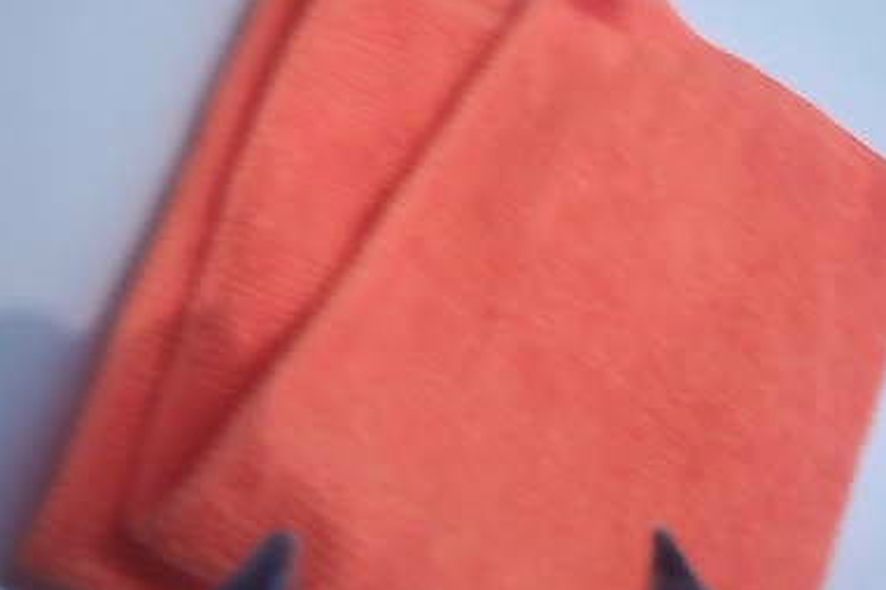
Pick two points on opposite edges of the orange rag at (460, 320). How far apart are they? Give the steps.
Actual size: about 16.6 cm
Edges: (163, 219), (856, 455)
Size in pixels = sqrt((856 - 163)^2 + (455 - 219)^2) = 732 px
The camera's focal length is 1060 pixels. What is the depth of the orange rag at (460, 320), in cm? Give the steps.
Depth = focal length * actual size / size in pixels = 1060 * 16.6 / 732 = 24.0 cm
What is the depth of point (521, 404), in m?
0.22
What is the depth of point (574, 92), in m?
0.24
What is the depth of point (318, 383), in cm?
19.3
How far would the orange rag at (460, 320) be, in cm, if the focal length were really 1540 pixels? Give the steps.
Depth = focal length * actual size / size in pixels = 1540 * 16.6 / 732 = 34.9 cm
